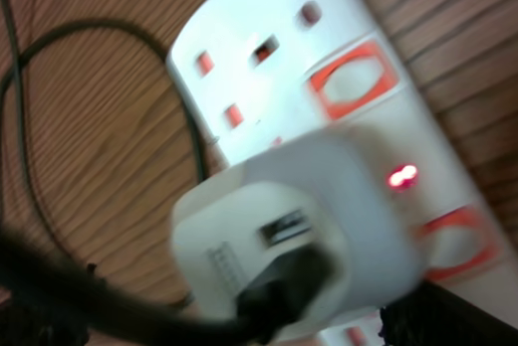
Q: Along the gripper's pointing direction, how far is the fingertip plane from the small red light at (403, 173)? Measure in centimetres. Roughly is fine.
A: About 1 centimetre.
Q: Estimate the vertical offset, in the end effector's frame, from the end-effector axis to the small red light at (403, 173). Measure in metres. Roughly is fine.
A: Move the gripper 0.03 metres up.
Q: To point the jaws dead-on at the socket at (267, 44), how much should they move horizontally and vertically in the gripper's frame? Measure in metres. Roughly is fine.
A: Move 0.01 metres right and 0.06 metres up.
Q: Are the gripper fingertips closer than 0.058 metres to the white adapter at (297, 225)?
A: Yes.
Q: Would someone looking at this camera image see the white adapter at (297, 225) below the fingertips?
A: No.
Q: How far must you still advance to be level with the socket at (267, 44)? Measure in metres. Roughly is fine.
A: About 0.04 metres.
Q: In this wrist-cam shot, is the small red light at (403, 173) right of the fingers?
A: Yes.
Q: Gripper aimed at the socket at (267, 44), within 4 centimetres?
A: No.
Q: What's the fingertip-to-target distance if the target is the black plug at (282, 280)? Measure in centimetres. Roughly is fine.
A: About 4 centimetres.
